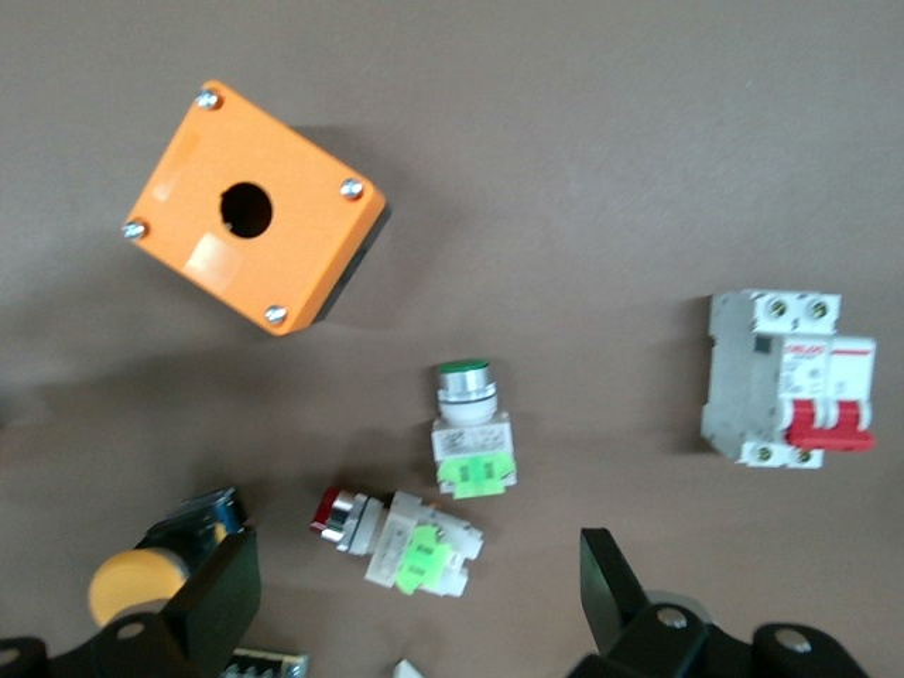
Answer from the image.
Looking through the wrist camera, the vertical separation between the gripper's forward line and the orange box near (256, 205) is 4 inches up.
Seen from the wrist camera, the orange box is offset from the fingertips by 3 inches left.
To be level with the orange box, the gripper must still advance 3 inches.
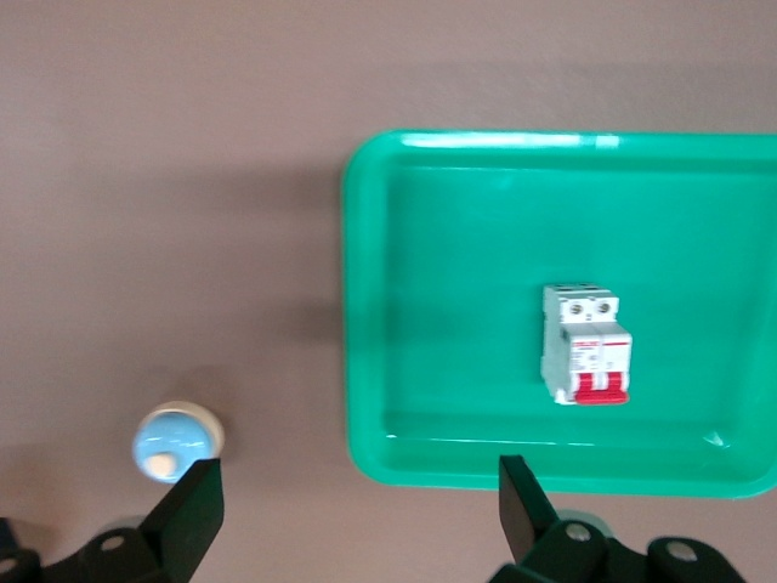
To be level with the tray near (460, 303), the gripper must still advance 8 inches.
